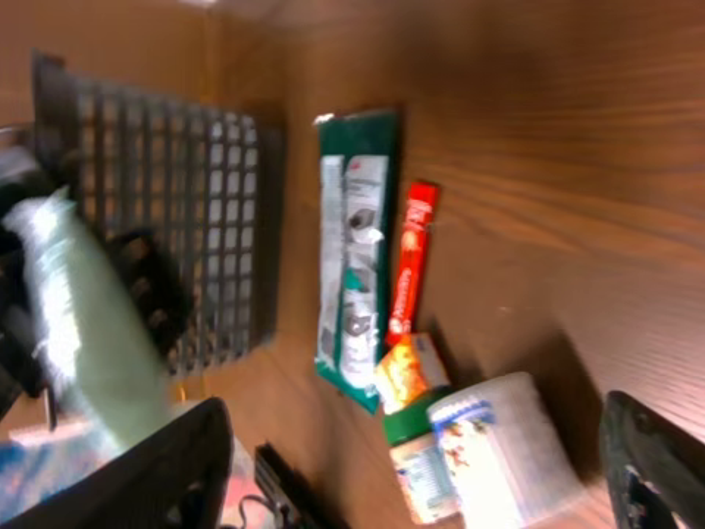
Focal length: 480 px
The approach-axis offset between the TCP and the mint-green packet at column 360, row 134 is 40.9 cm.
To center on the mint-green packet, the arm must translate left.
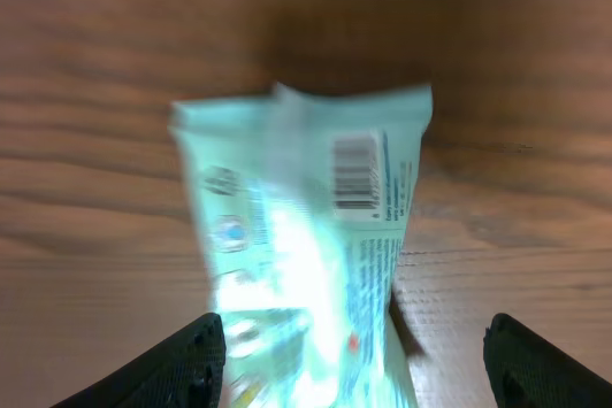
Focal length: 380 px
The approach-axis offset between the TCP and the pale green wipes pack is 4.4 cm.
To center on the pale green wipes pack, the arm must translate left.
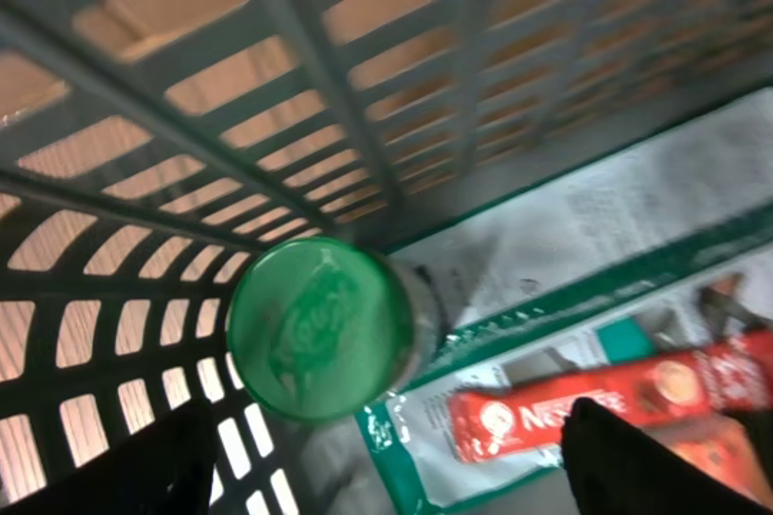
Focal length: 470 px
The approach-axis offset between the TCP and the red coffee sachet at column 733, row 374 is 9.6 cm.
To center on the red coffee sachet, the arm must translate right.
